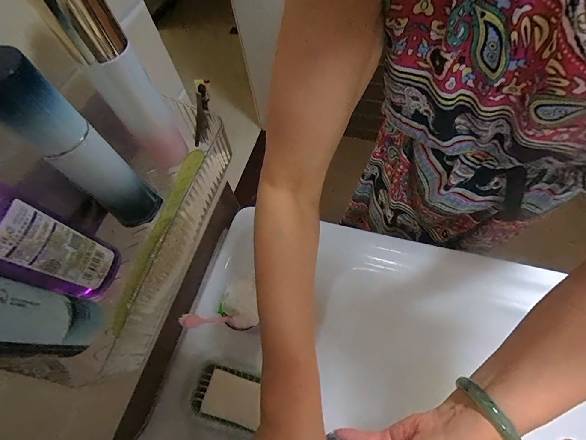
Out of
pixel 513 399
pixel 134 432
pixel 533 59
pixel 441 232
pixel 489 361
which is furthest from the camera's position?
pixel 441 232

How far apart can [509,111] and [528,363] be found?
23.4 centimetres

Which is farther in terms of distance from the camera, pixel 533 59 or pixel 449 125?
pixel 449 125

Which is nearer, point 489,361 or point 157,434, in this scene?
point 489,361

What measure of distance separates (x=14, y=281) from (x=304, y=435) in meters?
0.247

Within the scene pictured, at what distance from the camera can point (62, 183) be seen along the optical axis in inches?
9.03

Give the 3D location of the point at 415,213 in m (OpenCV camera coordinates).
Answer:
(0.285, -0.015, 0.652)

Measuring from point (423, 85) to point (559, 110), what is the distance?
0.104m

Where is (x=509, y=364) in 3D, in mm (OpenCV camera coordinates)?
(210, 140, 273)

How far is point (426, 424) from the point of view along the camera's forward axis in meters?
0.283

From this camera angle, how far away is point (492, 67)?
21.7 cm

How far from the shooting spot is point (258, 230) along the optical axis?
1.055ft

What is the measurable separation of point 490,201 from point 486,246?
17.3cm

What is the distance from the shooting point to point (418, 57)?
0.239 metres

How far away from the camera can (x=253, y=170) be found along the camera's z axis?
0.595 m

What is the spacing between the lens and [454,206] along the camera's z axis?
0.517 metres

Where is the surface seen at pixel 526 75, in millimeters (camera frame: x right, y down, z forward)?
(177, -110, 214)

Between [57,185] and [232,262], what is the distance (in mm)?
347

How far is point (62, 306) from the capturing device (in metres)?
0.201

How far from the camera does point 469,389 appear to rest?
271mm

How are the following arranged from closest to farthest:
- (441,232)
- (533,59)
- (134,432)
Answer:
(533,59) < (134,432) < (441,232)

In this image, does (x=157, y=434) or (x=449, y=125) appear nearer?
(x=449, y=125)

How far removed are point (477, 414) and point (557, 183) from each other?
36.5 centimetres
